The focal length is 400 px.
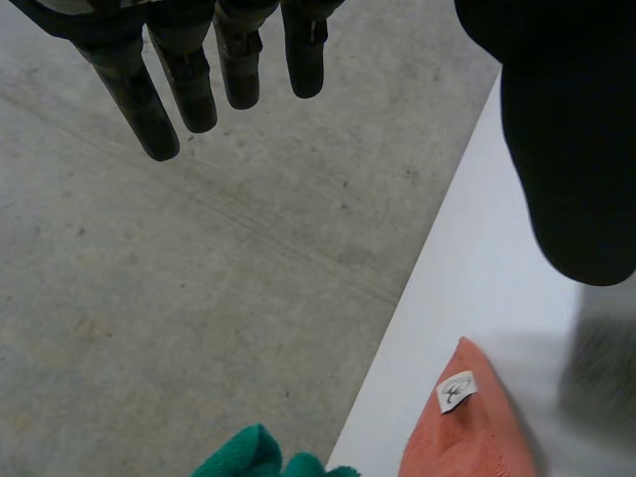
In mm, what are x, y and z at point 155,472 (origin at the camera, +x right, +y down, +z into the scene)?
(-230, 332, 559)

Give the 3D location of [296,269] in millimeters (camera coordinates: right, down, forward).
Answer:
(-34, 50, 648)

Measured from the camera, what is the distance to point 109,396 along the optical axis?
0.566 metres

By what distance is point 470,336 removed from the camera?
0.399m

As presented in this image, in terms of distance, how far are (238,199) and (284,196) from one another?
75 mm

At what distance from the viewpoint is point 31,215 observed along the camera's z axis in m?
0.589

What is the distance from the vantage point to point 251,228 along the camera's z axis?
0.646m

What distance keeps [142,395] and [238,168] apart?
0.373m

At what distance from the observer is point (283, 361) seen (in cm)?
61.8

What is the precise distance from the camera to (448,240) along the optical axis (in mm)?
587

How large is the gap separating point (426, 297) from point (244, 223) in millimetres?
301

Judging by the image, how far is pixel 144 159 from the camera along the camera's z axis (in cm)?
63.5

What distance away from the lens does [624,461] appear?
0.206m

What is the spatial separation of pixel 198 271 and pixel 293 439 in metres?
0.294

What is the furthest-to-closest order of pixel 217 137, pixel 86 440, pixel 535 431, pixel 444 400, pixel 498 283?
pixel 217 137 > pixel 86 440 > pixel 498 283 > pixel 444 400 > pixel 535 431

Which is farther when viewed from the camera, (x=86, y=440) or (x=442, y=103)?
(x=442, y=103)

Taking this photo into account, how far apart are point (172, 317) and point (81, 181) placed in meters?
0.252

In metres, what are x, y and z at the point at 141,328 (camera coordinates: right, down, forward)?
(-0.261, 0.134, 0.589)

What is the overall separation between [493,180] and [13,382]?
2.343ft

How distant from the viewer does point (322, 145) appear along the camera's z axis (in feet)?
2.274

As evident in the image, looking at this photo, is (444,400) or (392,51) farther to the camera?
(392,51)

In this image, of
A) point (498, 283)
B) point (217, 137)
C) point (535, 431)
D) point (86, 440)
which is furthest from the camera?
point (217, 137)

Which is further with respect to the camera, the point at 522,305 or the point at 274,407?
the point at 274,407
